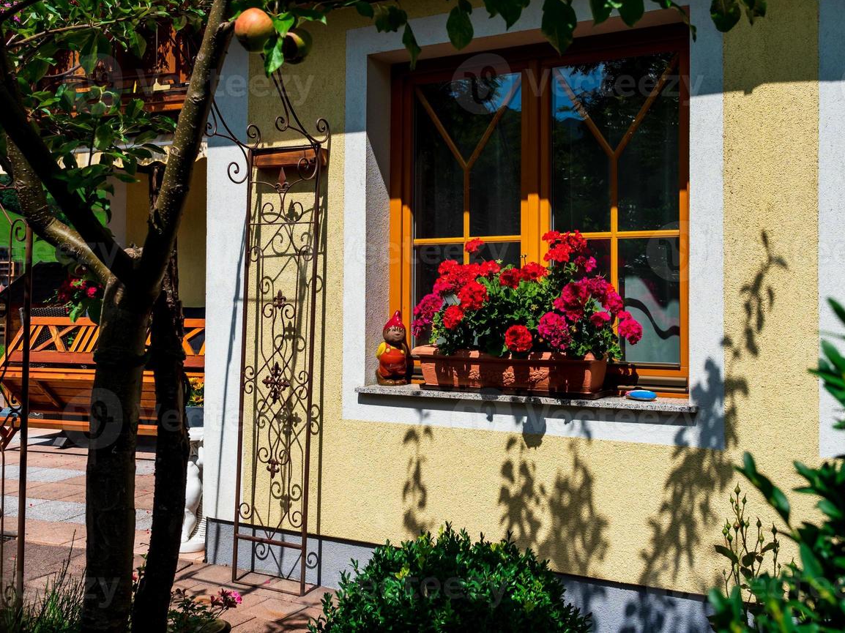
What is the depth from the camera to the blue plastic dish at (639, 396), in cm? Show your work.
Edges: (626, 394), (656, 396)
Physical size across the line of sight ~ 14.9 cm
Size in pixels = sqrt((656 - 626)**2 + (396 - 394)**2) = 30 px
Focal length ~ 800 px
Distance from the camera = focal length * physical size / size in pixels = 800 * 14.9 / 30 = 397.3 cm
